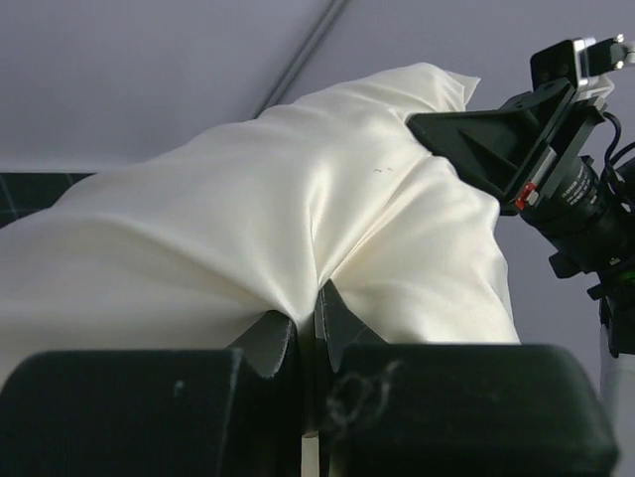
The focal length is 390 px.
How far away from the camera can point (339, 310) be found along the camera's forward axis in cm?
10.7

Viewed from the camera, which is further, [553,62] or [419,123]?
[553,62]

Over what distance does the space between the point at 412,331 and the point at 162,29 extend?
685mm

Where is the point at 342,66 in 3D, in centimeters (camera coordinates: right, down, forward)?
(5.2, -37.2, 82.9)

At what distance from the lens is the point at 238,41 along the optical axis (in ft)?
2.40

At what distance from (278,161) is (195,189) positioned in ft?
0.12

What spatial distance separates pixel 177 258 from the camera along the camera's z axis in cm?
12.1

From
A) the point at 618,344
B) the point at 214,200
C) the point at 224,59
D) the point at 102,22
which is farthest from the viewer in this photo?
the point at 224,59

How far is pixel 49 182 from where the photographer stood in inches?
27.98

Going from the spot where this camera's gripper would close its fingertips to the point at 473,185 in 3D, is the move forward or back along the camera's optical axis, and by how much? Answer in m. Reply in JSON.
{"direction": "forward", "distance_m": 0.117}

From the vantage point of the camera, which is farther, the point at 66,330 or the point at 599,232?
the point at 599,232

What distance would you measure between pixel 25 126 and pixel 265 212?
2.260 feet

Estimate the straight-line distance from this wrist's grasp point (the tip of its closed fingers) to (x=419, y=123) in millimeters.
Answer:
155

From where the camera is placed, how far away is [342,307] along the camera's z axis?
110 millimetres

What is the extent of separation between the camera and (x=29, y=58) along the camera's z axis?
21.52 inches

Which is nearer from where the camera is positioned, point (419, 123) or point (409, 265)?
point (409, 265)

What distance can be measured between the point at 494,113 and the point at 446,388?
277 millimetres

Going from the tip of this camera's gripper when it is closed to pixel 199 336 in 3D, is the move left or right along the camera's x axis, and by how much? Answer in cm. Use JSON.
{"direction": "left", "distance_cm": 3.2}

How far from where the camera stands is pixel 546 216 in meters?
0.29

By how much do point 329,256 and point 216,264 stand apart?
0.04 meters

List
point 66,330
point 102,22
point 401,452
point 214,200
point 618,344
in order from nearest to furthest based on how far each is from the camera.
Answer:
point 401,452 < point 66,330 < point 214,200 < point 618,344 < point 102,22

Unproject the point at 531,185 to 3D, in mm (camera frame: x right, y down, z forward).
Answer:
(143, -37, 260)

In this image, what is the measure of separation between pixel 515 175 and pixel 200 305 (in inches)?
9.10

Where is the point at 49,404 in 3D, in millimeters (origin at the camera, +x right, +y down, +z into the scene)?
(-21, 13, 31)

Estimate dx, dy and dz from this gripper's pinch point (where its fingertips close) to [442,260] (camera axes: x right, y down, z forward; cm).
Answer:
(5.2, -1.0, 0.3)

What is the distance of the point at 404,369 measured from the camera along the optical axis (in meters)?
0.03

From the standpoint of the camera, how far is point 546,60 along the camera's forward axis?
31.1 centimetres
